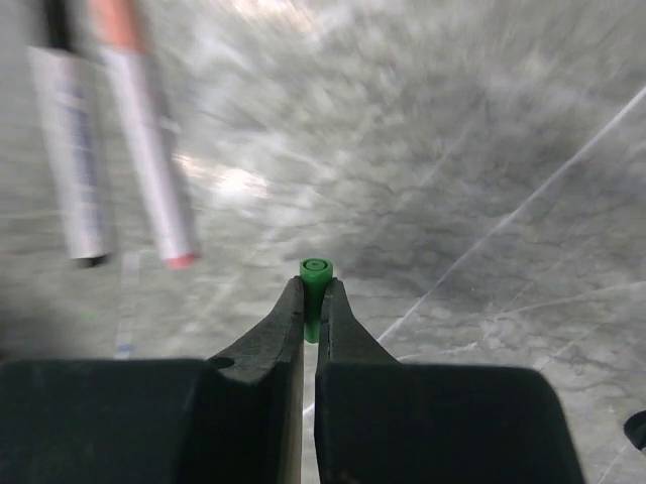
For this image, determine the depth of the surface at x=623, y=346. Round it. Approx. 8 in.
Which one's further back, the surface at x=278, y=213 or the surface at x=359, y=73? The surface at x=278, y=213.
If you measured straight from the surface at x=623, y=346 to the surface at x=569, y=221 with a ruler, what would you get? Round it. Approx. 3 in.
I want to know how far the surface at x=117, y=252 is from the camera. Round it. Approx. 8 in.
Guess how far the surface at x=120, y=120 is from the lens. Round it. Approx. 7 in.
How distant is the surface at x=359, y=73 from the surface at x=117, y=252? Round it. Approx. 6 in.
